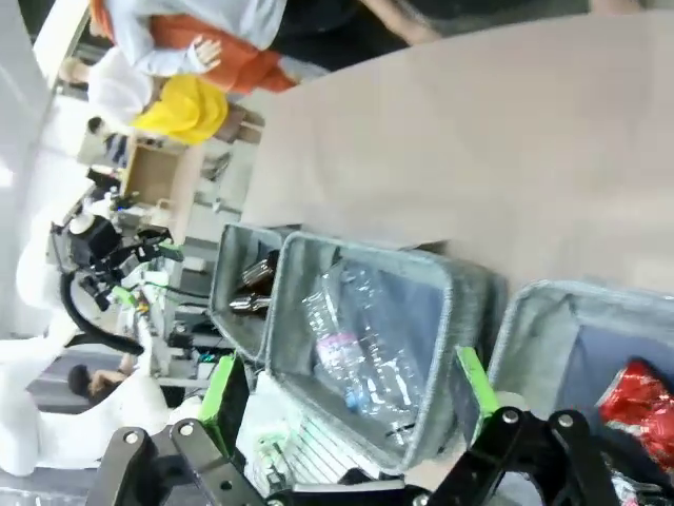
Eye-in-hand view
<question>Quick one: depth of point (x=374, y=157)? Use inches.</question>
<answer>22.9 in</answer>
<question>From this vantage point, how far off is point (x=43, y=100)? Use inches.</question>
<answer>131.3 in</answer>
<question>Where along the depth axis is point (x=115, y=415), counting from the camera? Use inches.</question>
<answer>25.1 in</answer>
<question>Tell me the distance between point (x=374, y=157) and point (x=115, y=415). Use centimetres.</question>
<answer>69.4 cm</answer>
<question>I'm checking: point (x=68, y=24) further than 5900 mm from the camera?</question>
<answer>no</answer>
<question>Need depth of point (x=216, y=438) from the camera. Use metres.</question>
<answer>0.109 m</answer>
